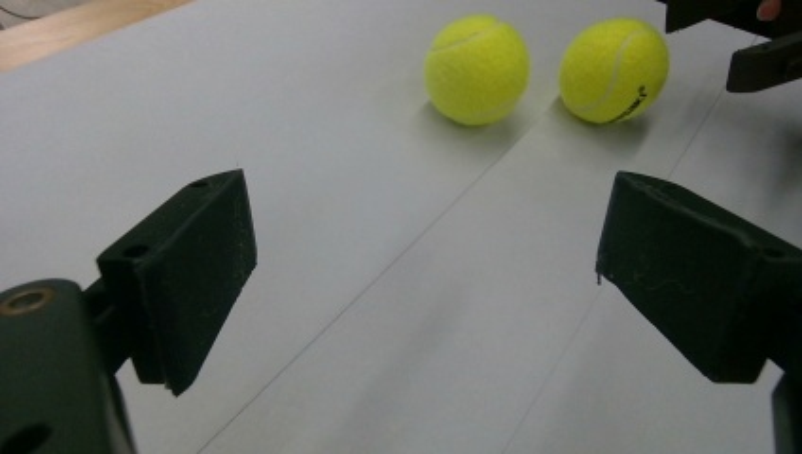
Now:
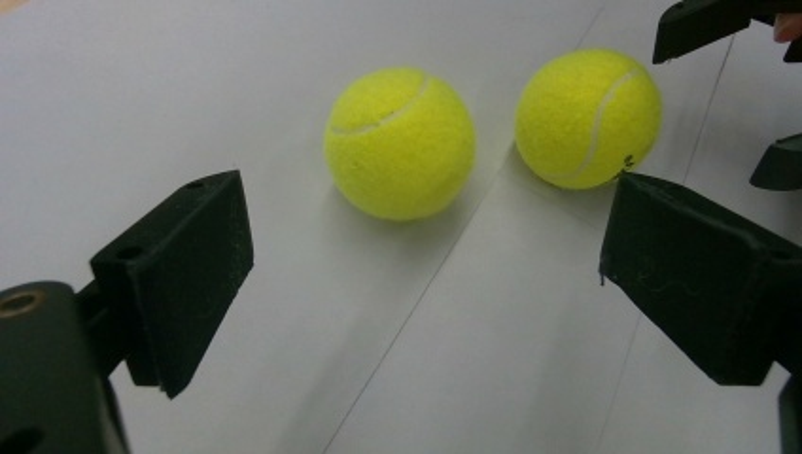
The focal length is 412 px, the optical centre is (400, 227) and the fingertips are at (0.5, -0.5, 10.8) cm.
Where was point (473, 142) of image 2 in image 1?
[528, 68]
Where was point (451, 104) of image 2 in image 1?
[515, 35]
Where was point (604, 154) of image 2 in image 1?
[622, 83]
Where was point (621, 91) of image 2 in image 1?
[636, 38]
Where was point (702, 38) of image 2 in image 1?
[701, 15]
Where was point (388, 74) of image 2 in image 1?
[476, 15]
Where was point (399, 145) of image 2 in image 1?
[479, 52]
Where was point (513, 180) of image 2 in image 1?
[555, 118]
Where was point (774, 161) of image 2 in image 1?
[744, 60]
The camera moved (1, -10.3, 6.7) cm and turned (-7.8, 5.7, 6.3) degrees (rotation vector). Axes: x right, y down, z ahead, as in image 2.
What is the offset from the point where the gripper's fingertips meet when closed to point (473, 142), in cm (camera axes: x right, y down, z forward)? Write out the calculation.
Same point in image 1: (528, 68)
Lens distortion: small
With the camera's turn undone = (528, 68) rotated by (7.8, -5.7, -6.3) degrees = (469, -7)
Disparity in y = -7 − 142 = -149 px
Pixels from centre = -7 − 227 = -234 px
Depth = (focal length × move down − pixels from centre × move ahead) / disparity = (412 × (-10.3) − (-234) × 6.7) / (-149) = (-4243.6 − (-1567.8)) / (-149) = -2675.8 / (-149) = 18.0 cm
Right of the camera = (x − centre x) × depth / focal length = (473 − 400) × 18.0 / 412 = 3.2 cm
Down from the camera = (y − centre y) × depth / focal length = (142 − 227) × 18.0 / 412 = -3.7 cm
Offset = (right, down, depth) − fingertips = (3.2, -3.7, 18.0) − (0.5, -0.5, 10.8) = (2.7, -3.2, 7.2) cm
Would closing now pinch that exact spot? no
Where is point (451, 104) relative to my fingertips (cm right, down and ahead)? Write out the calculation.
Same point in image 1: (515, 35)
Lens distortion: small
With the camera's turn undone = (515, 35) rotated by (7.8, -5.7, -6.3) degrees = (453, -44)
Disparity in y = -44 − 104 = -148 px
Pixels from centre = -44 − 227 = -271 px
Depth = (focal length × move down − pixels from centre × move ahead) / disparity = (412 × (-10.3) − (-271) × 6.7) / (-148) = (-4243.6 − (-1815.7)) / (-148) = -2427.9 / (-148) = 16.4 cm
Right of the camera = (x − centre x) × depth / focal length = (451 − 400) × 16.4 / 412 = 2.0 cm
Down from the camera = (y − centre y) × depth / focal length = (104 − 227) × 16.4 / 412 = -4.9 cm
Offset = (right, down, depth) − fingertips = (2.0, -4.9, 16.4) − (0.5, -0.5, 10.8) = (1.5, -4.4, 5.6) cm
Would closing now pinch that exact spot? no
